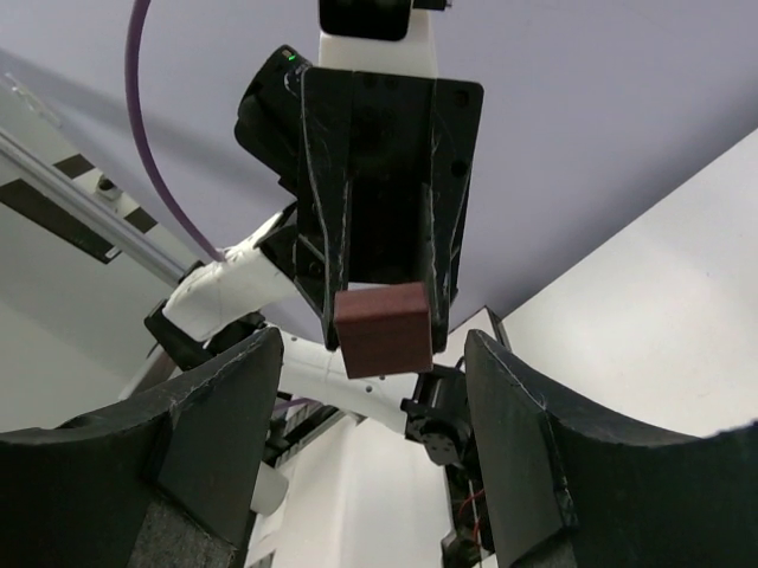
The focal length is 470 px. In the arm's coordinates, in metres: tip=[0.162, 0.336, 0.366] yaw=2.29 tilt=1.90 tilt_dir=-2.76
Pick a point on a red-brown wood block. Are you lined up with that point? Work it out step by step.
Red-brown wood block: at (383, 324)
Spot straight below the gripper: (371, 340)
Error right in the picture ≈ 0.006 m
Error up in the picture ≈ 0.001 m
Picture right, in the arm's axes = (cos(yaw), sin(yaw)) = (cos(2.29), sin(2.29)) = (-0.659, 0.752)
Picture up, in the arm's axes = (-sin(yaw), cos(yaw)) = (-0.752, -0.659)
Move = error right × picture right + error up × picture up = 0.006 × (-0.659, 0.752) + 0.001 × (-0.752, -0.659) = (-0.005, 0.004) m
Goal = tip + move = (0.162, 0.336) + (-0.005, 0.004) = (0.157, 0.340) m
Distance to move = √((-0.005)² + 0.004²) = 0.006 m
Lined up (within 0.02 m)? 0.006 < 0.02, so yes
